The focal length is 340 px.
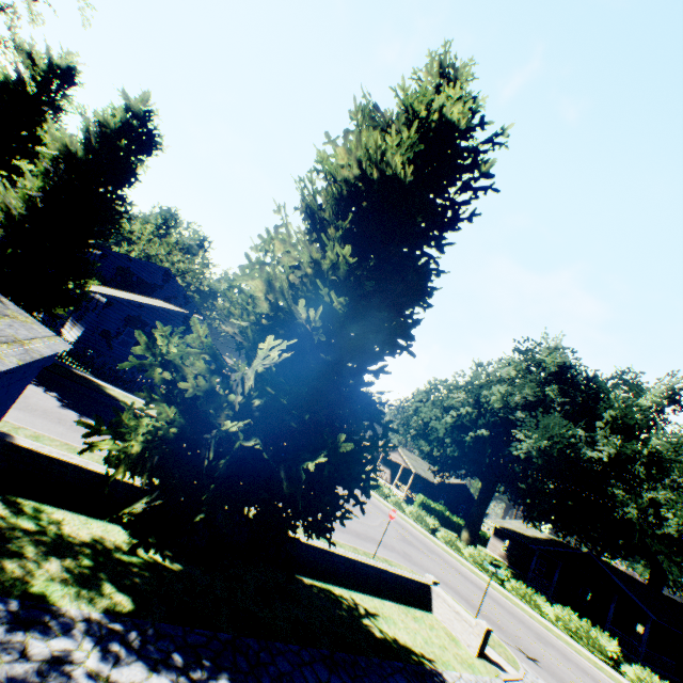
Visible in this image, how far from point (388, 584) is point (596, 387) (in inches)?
1206

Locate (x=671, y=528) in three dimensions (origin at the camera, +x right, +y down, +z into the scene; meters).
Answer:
(36.27, 20.57, 37.50)

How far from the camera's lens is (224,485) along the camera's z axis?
6.96 meters

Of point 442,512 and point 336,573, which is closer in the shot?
point 336,573

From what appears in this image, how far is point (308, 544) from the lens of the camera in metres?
11.0

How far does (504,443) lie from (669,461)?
1172 cm

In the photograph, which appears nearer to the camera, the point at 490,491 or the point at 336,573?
the point at 336,573

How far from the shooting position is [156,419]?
643 centimetres

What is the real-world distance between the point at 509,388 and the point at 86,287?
38.9 metres

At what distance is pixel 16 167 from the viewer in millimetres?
35312

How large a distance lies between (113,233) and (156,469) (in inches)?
758

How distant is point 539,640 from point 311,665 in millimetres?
17559

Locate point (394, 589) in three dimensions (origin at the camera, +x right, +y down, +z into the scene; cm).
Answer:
(200, 940, 1294)

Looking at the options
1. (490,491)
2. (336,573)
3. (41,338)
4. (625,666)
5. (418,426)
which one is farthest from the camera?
(418,426)

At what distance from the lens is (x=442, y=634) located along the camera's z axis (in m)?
11.8

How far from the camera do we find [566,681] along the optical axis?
547 inches

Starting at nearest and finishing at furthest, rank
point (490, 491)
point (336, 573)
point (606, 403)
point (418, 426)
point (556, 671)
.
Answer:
point (336, 573) < point (556, 671) < point (606, 403) < point (490, 491) < point (418, 426)

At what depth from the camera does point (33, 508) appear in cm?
697

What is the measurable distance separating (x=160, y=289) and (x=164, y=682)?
117 feet

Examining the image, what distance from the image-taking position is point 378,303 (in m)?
9.31

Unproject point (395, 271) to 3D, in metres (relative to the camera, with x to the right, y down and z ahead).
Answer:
(1.38, -1.79, 8.74)

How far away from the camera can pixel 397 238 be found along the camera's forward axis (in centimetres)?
955
